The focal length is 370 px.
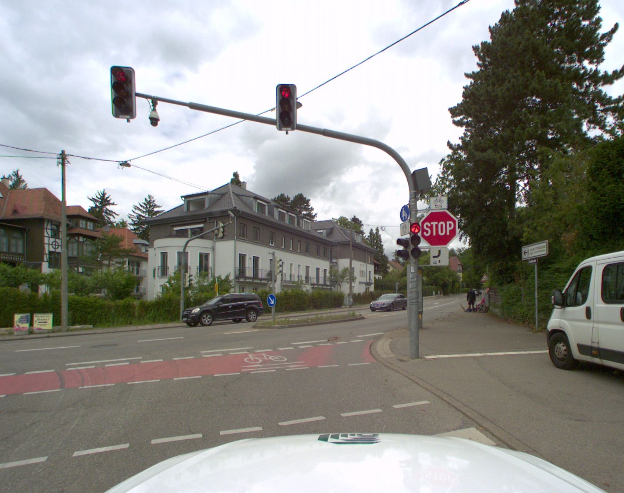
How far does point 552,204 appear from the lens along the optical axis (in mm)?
14024

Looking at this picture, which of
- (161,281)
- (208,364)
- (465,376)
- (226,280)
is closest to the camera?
(465,376)

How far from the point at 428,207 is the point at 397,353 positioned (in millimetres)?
3739

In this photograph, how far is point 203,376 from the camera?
6951 mm

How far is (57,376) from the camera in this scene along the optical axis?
295 inches

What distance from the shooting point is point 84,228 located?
49.2 meters

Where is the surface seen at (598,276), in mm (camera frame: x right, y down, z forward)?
(4777, 491, 5782)

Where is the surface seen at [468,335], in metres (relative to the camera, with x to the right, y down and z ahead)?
(5.40, 2.99, 12.10)

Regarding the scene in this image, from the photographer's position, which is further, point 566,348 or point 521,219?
point 521,219

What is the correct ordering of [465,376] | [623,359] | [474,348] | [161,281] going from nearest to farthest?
[623,359], [465,376], [474,348], [161,281]

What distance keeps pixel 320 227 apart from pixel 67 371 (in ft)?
196

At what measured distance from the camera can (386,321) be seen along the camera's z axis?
64.5 ft

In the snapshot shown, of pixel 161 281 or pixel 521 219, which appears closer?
pixel 521 219

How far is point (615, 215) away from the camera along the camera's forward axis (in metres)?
9.08

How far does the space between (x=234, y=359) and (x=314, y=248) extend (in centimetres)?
4205

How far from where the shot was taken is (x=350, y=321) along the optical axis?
65.3ft

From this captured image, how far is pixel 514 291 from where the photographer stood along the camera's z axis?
15829 millimetres

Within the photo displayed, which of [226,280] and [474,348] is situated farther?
[226,280]

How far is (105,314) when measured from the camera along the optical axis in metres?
23.9

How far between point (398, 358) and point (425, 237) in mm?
2945

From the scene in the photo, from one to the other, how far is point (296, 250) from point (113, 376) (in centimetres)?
3953

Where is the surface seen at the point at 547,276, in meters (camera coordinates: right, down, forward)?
(8.44, 1.05, 12.55)

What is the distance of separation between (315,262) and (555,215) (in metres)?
38.6
